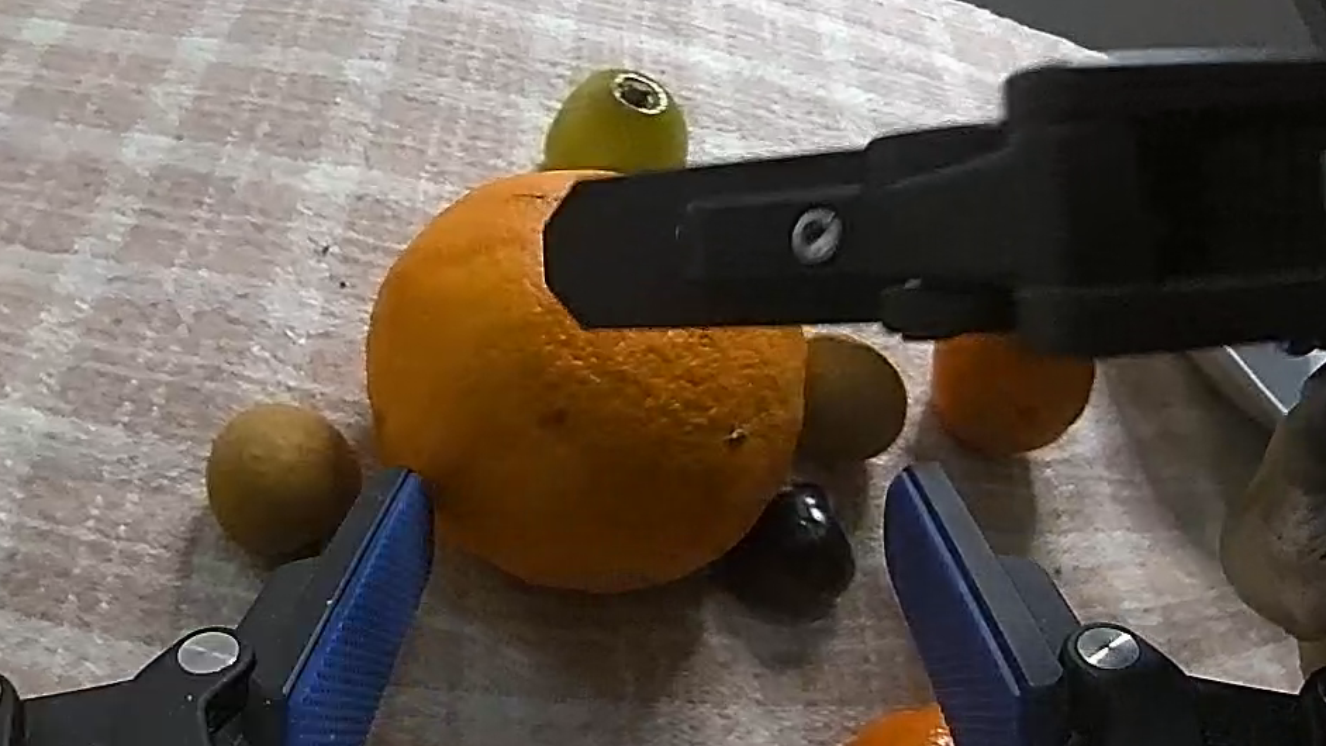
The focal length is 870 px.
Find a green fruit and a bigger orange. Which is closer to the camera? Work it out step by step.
Green fruit: pixel (613, 123), depth ≈ 19.7 cm
Bigger orange: pixel (582, 459), depth ≈ 11.5 cm
Depths: 11.5 < 19.7
Closer: bigger orange
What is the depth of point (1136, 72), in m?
0.053
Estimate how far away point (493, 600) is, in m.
0.140
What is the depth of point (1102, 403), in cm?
21.8
